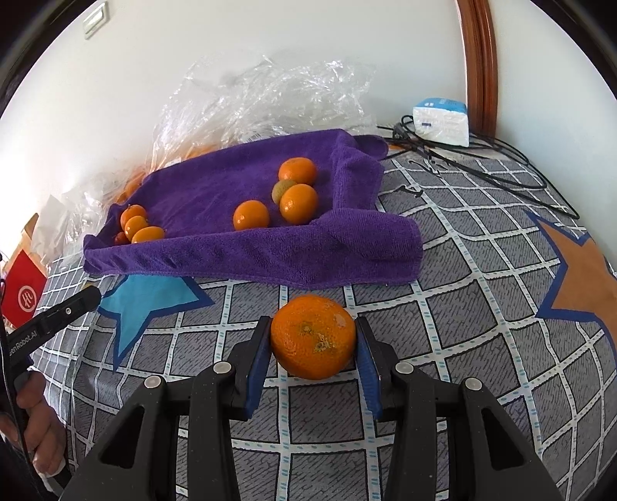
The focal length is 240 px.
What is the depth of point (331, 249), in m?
0.142
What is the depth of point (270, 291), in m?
0.161
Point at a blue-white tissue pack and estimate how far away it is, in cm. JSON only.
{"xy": [440, 120], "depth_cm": 27.0}
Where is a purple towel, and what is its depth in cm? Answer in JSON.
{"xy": [350, 244], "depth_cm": 13.6}
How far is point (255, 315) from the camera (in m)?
0.151
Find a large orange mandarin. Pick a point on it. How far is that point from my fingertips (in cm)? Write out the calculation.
Where the fingertips would meet: pixel (315, 328), depth ~ 12.9 cm
Large orange mandarin: pixel (311, 331), depth ~ 9.8 cm
Forward = object depth - fingertip depth = 9.8 - 12.9 = -3.1 cm
Right of the fingertips ~ -0.2 cm
Down from the fingertips ~ -0.7 cm
Distance = sqrt(forward**2 + right**2 + down**2) = sqrt((-3.1)**2 + (-0.2)**2 + (-0.7)**2) = 3.2 cm
